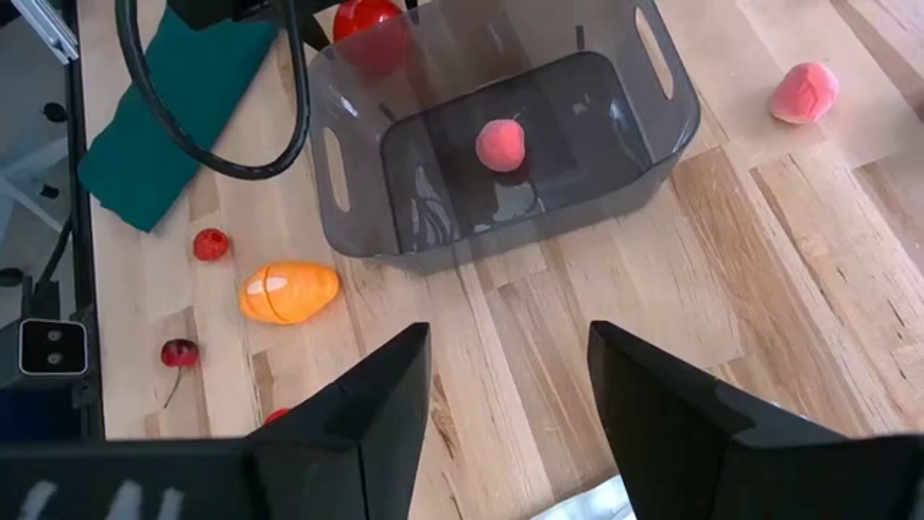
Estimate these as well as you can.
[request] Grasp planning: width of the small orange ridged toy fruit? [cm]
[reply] About 4.1 cm
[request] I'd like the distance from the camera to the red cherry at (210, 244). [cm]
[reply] About 35.1 cm
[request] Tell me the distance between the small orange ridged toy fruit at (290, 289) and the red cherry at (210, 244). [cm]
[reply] About 9.4 cm
